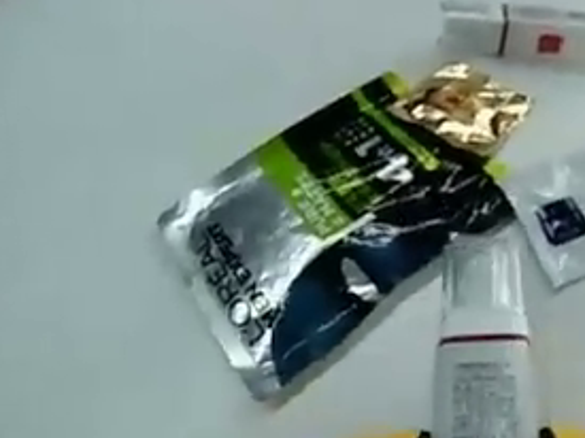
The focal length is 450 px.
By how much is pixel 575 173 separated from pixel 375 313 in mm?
125

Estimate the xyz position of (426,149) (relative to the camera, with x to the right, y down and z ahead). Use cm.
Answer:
(6.7, -3.5, 22.0)

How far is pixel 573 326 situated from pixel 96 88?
0.367 meters

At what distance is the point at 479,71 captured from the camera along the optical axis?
246mm

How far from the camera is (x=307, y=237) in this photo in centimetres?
20.9

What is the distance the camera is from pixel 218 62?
307mm

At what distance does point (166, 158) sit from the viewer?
0.267m

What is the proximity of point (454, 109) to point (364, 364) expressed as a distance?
0.474 ft

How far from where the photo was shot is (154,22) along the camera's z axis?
0.372 m

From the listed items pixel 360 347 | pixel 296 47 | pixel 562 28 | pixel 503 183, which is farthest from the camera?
pixel 296 47

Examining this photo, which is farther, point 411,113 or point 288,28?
point 288,28

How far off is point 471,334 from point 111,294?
7.40 inches

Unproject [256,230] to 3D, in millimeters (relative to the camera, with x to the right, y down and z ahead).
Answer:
(-18, 5, 218)

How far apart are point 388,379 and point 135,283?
13.7 cm

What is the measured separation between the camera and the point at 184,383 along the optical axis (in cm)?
19.1

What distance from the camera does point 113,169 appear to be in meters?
0.276

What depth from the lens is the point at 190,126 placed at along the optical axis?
27.7cm

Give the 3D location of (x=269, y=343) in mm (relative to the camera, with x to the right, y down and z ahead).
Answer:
(-12, 51, 188)

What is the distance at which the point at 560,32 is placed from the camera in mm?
224

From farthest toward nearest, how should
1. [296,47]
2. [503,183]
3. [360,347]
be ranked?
[296,47] > [503,183] > [360,347]

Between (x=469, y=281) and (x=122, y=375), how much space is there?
0.556 ft

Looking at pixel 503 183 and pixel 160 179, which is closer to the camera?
pixel 503 183

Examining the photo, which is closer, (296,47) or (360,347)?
(360,347)
